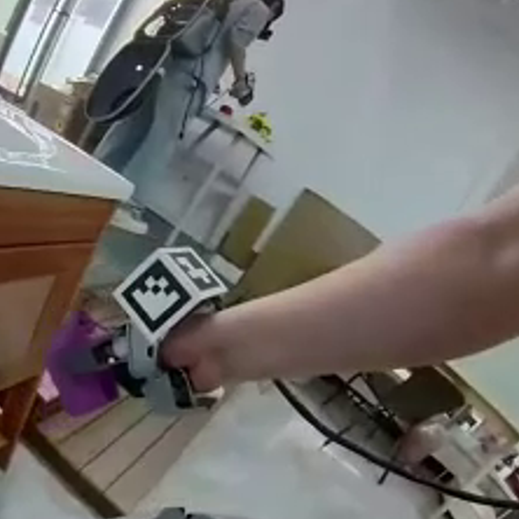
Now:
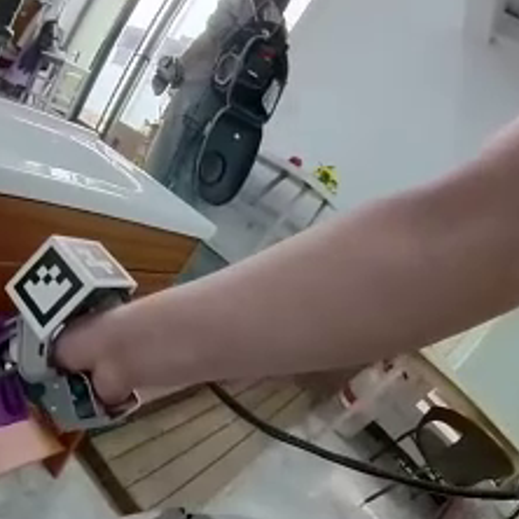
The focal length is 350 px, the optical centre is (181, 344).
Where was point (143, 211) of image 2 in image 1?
[43, 176]
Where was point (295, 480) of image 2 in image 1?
[252, 433]
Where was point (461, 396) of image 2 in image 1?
hidden
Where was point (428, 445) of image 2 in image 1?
[380, 384]
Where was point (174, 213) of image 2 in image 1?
[93, 178]
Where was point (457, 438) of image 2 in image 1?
[407, 376]
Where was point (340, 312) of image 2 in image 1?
moved
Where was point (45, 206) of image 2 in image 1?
out of view
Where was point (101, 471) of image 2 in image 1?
[50, 455]
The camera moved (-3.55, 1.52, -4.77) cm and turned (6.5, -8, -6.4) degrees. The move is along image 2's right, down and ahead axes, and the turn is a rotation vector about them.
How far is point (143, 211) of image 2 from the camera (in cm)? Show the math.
Same point in image 1: (43, 176)
Lens distortion: too large to triangulate
Depth ~ 46.2 cm
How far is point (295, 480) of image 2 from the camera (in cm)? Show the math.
Same point in image 1: (252, 433)
Lens distortion: too large to triangulate
Depth ~ 159.1 cm
